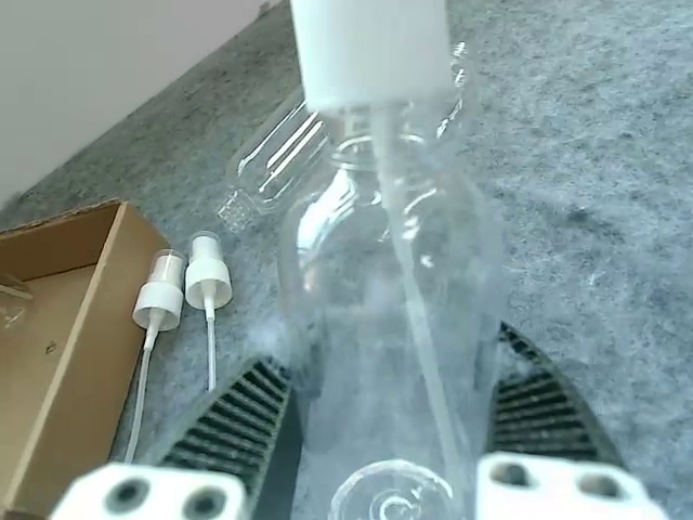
Query: Depth of point (x=127, y=55) from the viewer?
Result: 39.6 centimeters.
Query: Assess if point (x=69, y=472) is at a larger distance from the camera than point (x=8, y=200).
Result: No.
Query: Distance of point (x=54, y=307) from the lens?
Result: 30.1 centimeters.
Query: Which has more distance from the camera: point (x=232, y=236) or point (x=169, y=464)?
Result: Point (x=232, y=236).
Query: Distance of point (x=214, y=345) from the lens?
Result: 24.1 centimeters.
